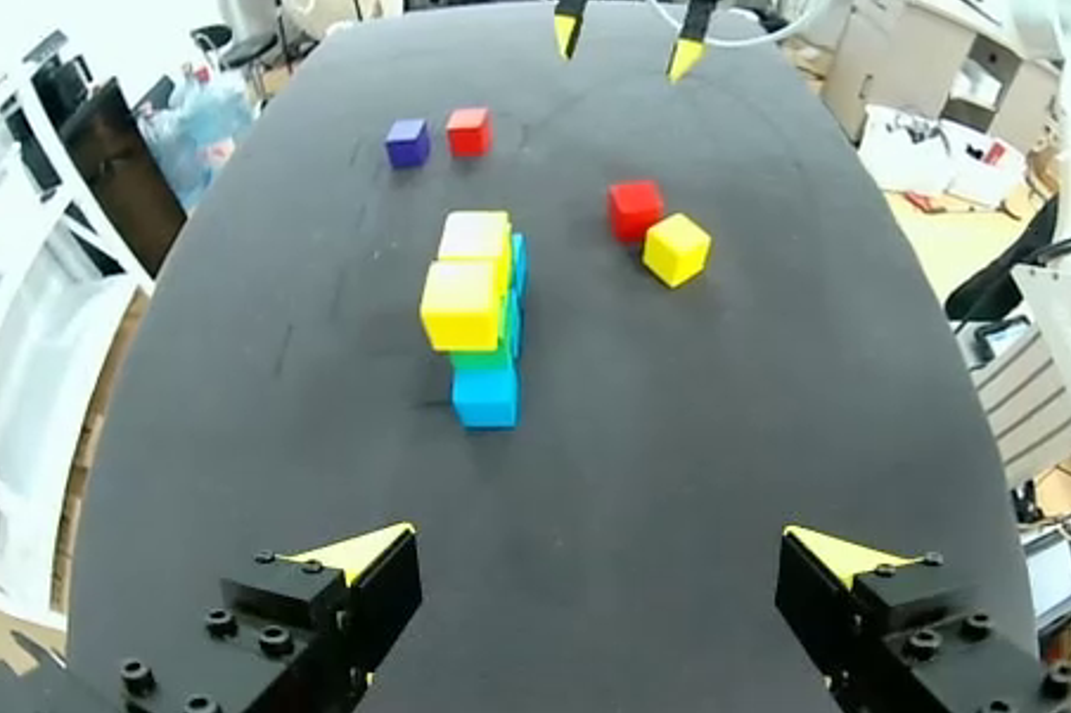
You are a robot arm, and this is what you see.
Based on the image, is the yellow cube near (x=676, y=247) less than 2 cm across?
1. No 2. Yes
1
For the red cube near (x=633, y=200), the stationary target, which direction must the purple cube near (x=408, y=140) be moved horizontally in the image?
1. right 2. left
1
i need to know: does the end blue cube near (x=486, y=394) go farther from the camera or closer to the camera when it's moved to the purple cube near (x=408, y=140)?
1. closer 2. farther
2
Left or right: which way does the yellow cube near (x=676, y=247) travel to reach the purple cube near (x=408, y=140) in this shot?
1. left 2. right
1
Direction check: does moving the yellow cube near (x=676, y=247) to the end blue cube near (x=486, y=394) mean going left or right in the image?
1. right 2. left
2
